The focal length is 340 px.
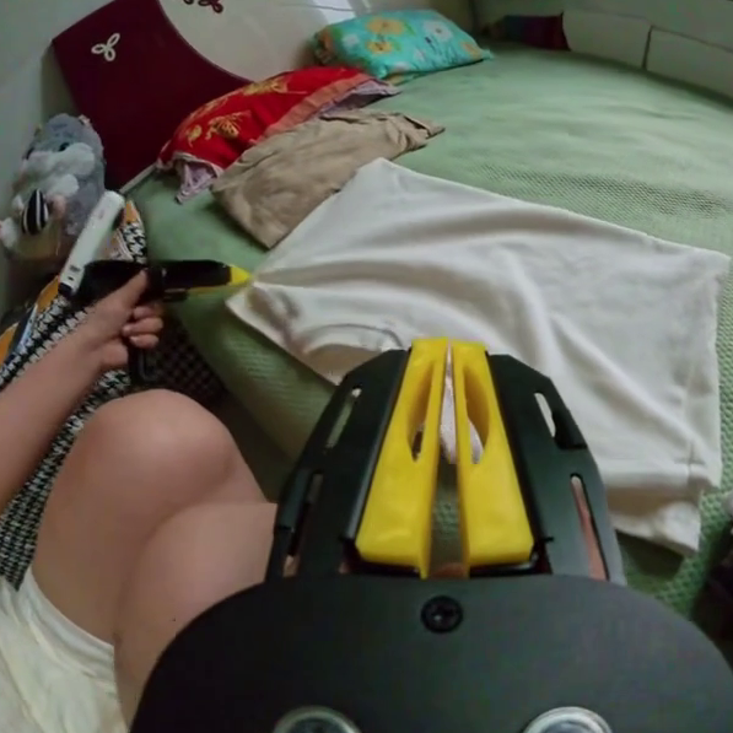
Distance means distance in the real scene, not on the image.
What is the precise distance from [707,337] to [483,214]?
0.33 m

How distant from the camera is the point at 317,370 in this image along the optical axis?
1.265 ft

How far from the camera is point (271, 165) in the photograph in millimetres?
638

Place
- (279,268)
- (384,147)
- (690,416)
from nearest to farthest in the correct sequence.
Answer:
1. (690,416)
2. (279,268)
3. (384,147)

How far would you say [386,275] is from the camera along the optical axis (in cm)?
41.6

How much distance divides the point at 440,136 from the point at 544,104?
34.6 cm

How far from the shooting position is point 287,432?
0.41 m

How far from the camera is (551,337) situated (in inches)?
12.08

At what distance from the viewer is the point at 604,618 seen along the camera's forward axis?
0.04 m

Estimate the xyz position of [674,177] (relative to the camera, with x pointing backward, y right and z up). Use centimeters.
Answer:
(-37.2, 51.5, 33.7)

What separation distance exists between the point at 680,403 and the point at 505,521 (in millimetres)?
285

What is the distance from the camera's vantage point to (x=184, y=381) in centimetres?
99.3

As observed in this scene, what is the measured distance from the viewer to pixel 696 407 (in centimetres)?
20.1

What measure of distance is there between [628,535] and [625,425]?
95mm

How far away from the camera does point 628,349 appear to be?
0.874 feet

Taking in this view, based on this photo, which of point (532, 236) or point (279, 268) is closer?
point (532, 236)

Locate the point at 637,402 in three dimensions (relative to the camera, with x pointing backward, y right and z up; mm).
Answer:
(-234, 233, -34)

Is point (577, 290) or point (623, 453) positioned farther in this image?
point (577, 290)

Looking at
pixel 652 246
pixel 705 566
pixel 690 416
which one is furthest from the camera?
pixel 652 246

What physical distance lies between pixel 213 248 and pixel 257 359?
315 millimetres

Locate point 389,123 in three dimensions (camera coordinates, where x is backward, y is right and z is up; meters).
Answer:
(-0.623, 0.023, 0.512)

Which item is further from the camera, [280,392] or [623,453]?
[280,392]

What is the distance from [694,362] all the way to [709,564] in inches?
7.43
